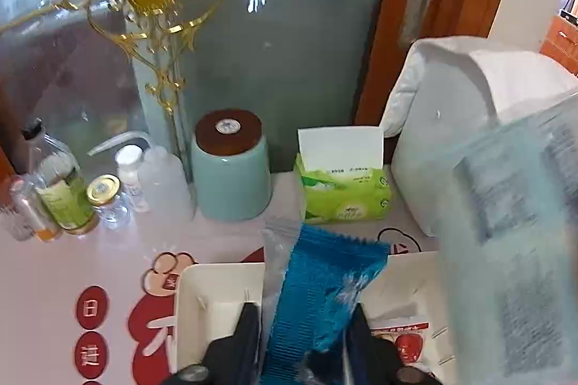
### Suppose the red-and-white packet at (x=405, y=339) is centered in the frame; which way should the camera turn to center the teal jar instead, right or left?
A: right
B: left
B

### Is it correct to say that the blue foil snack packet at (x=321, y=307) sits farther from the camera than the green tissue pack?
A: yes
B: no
B

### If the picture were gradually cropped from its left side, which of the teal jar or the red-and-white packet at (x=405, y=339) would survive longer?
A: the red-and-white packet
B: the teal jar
A

